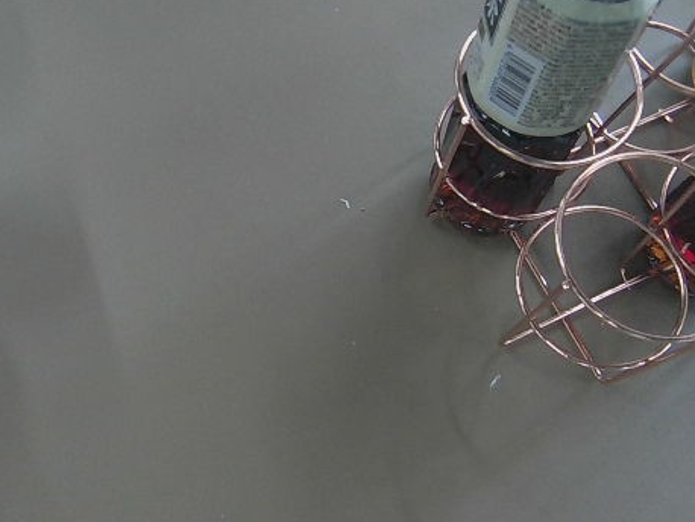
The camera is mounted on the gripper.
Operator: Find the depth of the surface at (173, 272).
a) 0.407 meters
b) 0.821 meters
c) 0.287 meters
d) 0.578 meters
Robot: a)
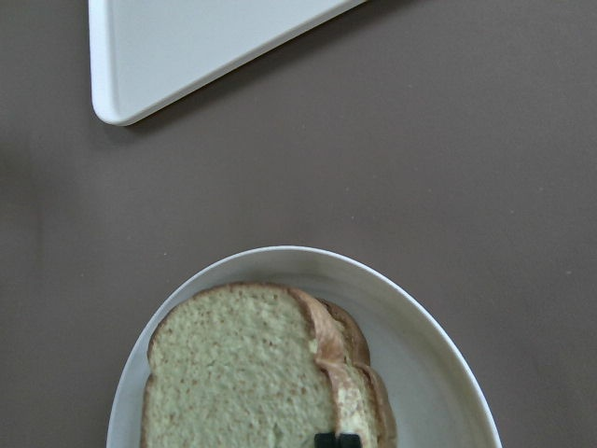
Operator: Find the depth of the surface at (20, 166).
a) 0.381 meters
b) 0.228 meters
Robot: a)
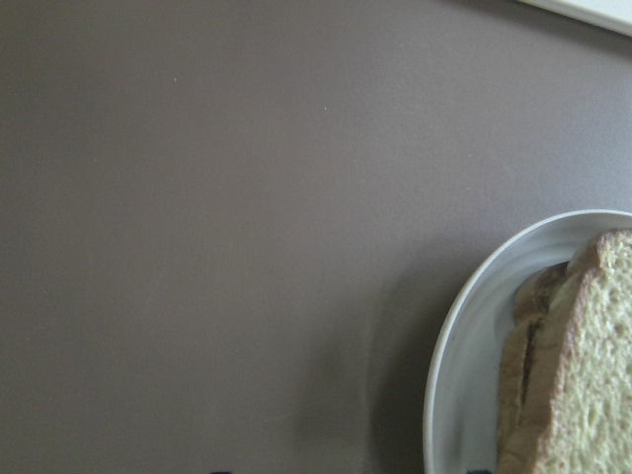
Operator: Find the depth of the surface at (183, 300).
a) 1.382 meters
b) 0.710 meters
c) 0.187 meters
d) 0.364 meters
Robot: c)
